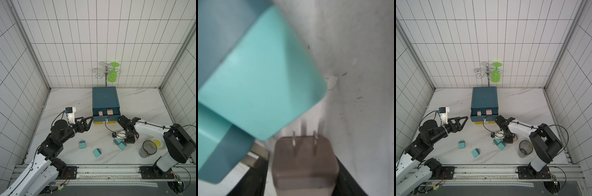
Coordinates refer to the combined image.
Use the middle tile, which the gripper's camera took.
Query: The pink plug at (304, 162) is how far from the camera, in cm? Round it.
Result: Around 7 centimetres.
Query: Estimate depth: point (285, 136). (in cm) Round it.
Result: Around 8 centimetres.
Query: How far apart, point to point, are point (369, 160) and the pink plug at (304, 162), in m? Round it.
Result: About 0.08 metres apart.
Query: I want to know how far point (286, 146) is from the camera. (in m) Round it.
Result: Somewhere near 0.08 metres.
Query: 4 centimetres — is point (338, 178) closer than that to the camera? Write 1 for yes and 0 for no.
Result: 0
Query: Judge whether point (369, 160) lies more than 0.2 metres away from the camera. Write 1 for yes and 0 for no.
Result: 0
